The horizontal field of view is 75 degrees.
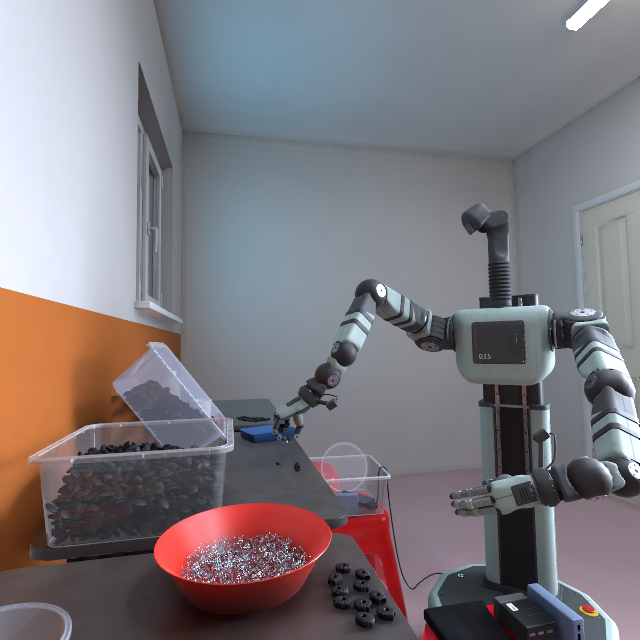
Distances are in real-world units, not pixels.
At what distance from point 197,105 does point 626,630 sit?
138.17 inches

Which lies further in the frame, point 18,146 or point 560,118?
point 560,118

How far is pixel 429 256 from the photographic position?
354.4cm

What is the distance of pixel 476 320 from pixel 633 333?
2067 mm

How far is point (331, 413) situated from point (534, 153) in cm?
274.6

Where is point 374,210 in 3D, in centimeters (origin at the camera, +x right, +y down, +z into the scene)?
(45.3, -91.0, 346.4)

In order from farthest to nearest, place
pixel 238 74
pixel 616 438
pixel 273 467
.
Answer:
pixel 238 74 > pixel 273 467 > pixel 616 438

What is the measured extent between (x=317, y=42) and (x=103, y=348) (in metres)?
2.021

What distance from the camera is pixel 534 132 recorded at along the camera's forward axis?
3.285 meters

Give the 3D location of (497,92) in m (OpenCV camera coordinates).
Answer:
(1.172, -1.502, 2.753)

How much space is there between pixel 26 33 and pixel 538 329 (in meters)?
1.324

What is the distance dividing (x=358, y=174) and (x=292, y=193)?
587mm

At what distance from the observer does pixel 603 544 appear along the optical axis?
2160 millimetres

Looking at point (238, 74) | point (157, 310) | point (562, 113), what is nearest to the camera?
point (157, 310)

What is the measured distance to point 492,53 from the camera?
2.381 meters

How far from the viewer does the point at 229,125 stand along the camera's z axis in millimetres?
3112

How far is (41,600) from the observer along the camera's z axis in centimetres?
50.2

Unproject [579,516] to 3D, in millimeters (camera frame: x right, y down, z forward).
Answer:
(1562, 1183, 2509)

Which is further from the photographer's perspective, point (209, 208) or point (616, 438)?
point (209, 208)

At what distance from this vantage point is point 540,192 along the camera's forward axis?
343.8 centimetres

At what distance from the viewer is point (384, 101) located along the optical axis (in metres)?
2.835

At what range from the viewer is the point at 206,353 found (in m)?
3.106
